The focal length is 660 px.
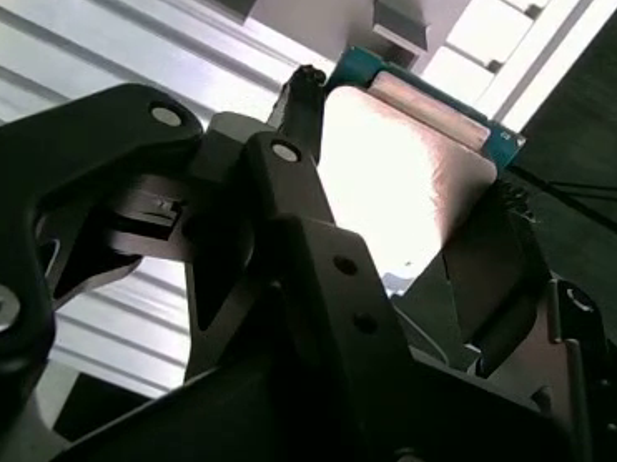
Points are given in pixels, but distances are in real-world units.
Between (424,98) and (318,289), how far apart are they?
0.070 meters

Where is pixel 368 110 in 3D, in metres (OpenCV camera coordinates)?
(0.013, -0.025, 0.136)

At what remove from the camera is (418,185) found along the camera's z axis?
0.146 metres

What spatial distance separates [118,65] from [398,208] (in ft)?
1.066

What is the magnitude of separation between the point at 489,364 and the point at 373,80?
0.061 meters

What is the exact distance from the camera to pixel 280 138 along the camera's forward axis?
4.40 inches

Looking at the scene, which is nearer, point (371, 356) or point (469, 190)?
point (371, 356)

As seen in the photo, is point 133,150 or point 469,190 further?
point 469,190

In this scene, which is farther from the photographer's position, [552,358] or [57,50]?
[57,50]

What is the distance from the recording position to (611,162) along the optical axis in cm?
133.4

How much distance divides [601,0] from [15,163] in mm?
370

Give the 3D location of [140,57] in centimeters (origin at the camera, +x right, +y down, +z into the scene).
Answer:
(-10.6, -11.0, 42.0)

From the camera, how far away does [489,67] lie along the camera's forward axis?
39.8 centimetres

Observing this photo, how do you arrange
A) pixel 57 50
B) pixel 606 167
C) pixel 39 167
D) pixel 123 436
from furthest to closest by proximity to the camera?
pixel 606 167 → pixel 57 50 → pixel 39 167 → pixel 123 436

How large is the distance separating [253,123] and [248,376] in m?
0.059

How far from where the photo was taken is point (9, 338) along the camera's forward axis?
6.3cm

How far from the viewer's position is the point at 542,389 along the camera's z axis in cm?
9.6

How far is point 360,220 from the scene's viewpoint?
151mm

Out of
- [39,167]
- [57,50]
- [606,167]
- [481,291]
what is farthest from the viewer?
[606,167]

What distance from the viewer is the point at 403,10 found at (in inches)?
14.78

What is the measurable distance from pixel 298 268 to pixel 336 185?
6.4cm

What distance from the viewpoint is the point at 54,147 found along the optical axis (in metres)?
0.088

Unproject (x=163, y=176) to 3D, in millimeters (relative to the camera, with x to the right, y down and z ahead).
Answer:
(-22, -8, 102)
